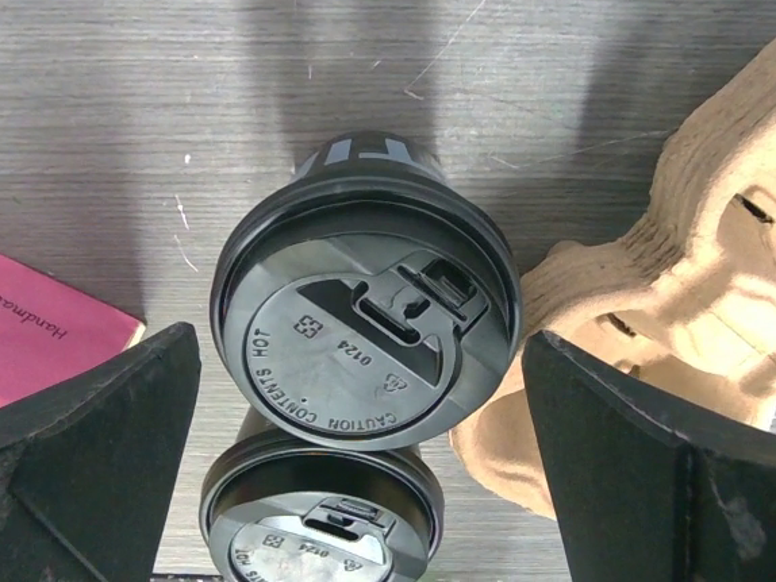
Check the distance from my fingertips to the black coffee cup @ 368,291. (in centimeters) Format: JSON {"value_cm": 1.7}
